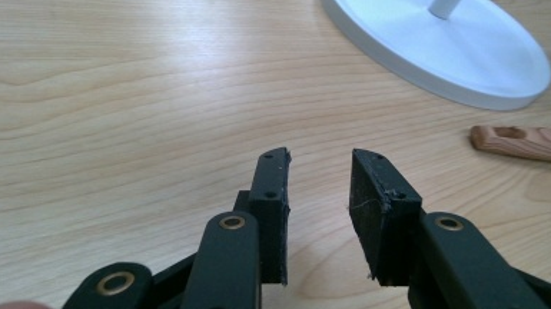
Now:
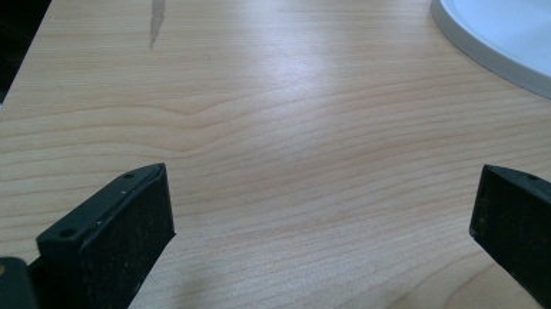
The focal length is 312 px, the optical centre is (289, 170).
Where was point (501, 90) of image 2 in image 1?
[374, 73]
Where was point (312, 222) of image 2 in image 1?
[170, 210]
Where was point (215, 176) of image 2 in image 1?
[49, 162]
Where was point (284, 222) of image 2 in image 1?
[135, 212]
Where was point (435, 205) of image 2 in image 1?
[303, 185]
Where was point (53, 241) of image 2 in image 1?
on the gripper
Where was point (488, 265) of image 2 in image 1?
[346, 240]
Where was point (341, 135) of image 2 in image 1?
[211, 113]
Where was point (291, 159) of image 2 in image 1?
[150, 140]
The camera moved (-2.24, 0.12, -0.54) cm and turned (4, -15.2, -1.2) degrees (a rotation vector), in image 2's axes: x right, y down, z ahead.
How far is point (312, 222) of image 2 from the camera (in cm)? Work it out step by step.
Same point in image 1: (170, 210)
Lens distortion: small
Corrected for the turn = (170, 210) rotated by (-4, 15.2, 1.2) degrees = (256, 228)
Parallax in x = 256 - 312 = -56 px
Pixels from centre = 256 - 289 = -33 px
Depth = (focal length * move right - pixels from centre * move ahead) / parallax = (312 * (-2.24) - (-33) * (-0.54)) / (-56) = (-698.88 - 17.82) / (-56) = -716.7 / (-56) = 12.8 cm
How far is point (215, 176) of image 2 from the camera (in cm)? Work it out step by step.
Same point in image 1: (49, 162)
Lens distortion: small
Corrected for the turn = (49, 162) rotated by (-4, 15.2, 1.2) degrees = (161, 180)
Parallax in x = 161 - 215 = -54 px
Pixels from centre = 161 - 289 = -128 px
Depth = (focal length * move right - pixels from centre * move ahead) / parallax = (312 * (-2.24) - (-128) * (-0.54)) / (-54) = (-698.88 - 69.12) / (-54) = -768 / (-54) = 14.2 cm
